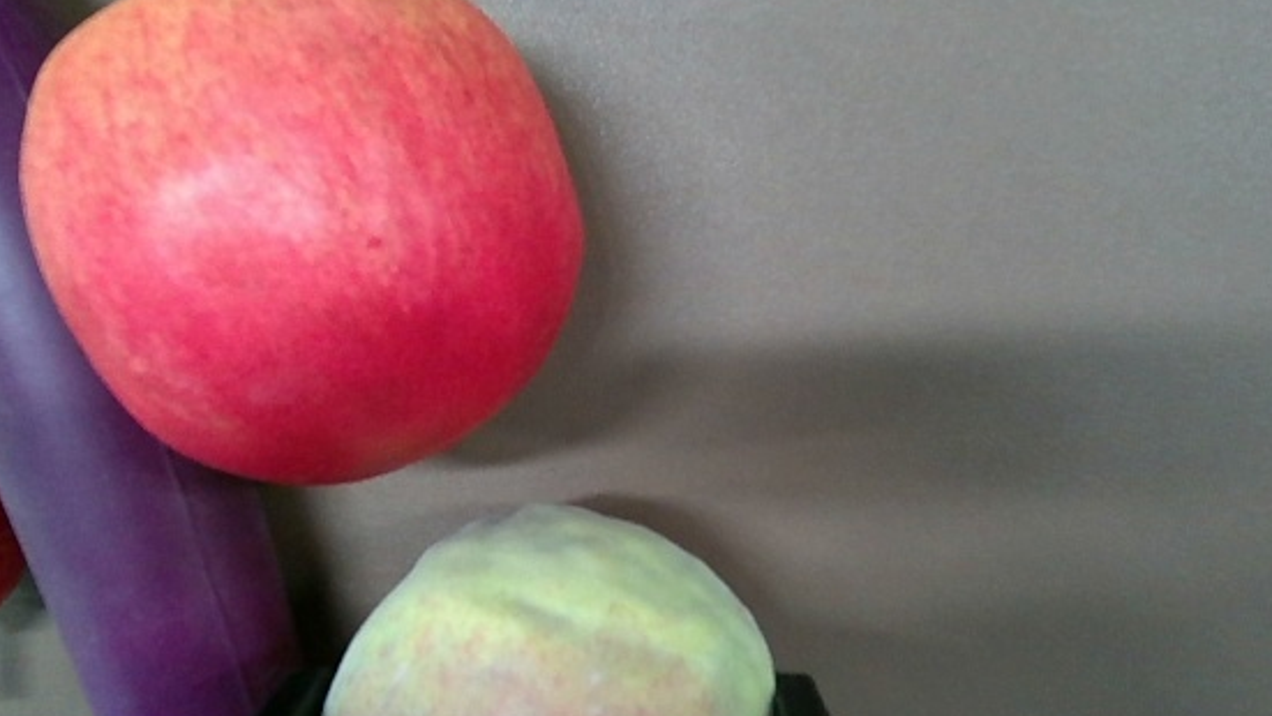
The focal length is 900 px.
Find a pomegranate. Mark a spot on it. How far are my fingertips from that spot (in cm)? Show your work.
Where the fingertips would meet: pixel (556, 705), depth ≈ 16.4 cm
Pomegranate: pixel (303, 220), depth ≈ 10.2 cm
Forward = object depth - fingertip depth = 10.2 - 16.4 = -6.2 cm
Right of the fingertips ≈ -2.5 cm
Down from the fingertips ≈ -7.8 cm
Total distance = √(forward² + right² + down²) = √((-6.2)² + (-2.5)² + (-7.8)²) = 10.3 cm
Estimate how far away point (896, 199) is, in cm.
16.3
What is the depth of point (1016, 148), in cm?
16.0
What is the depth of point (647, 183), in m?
0.168
